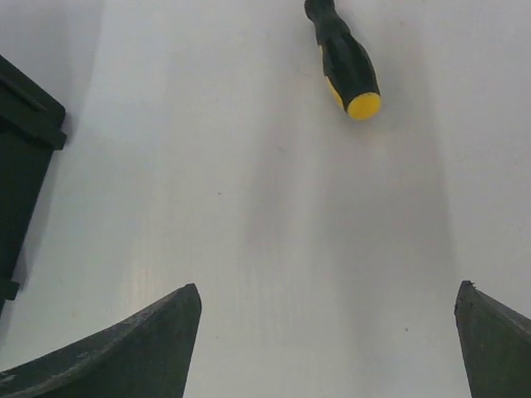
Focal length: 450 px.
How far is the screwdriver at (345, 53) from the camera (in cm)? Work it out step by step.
True size ≈ 2.0 cm
Endpoints: (323, 63), (362, 47)
Size in pixels = sqrt((362 - 323)^2 + (63 - 47)^2) = 42 px
Distance from the camera = focal length * true size / size in pixels = 450 * 2.0 / 42 = 21.4 cm
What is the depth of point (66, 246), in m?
0.239
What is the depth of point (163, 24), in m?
0.270
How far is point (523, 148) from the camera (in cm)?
21.5
